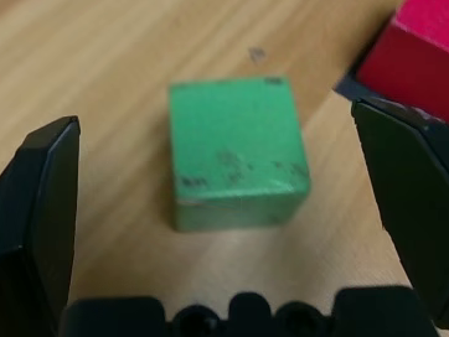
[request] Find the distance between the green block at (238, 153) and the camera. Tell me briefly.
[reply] Seen from the camera, the green block at (238, 153) lies at a depth of 14.5 cm.
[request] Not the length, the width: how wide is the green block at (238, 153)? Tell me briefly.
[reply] The real-world width of the green block at (238, 153) is close to 3.9 cm.
